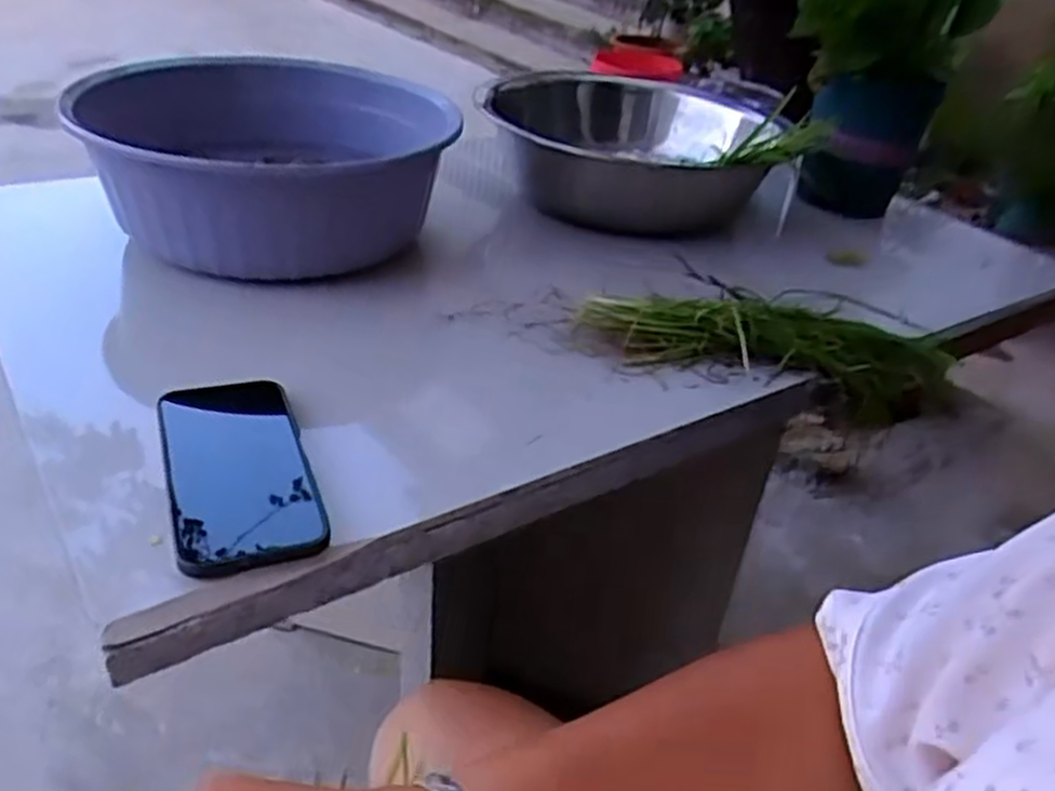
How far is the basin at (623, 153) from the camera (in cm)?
93.4
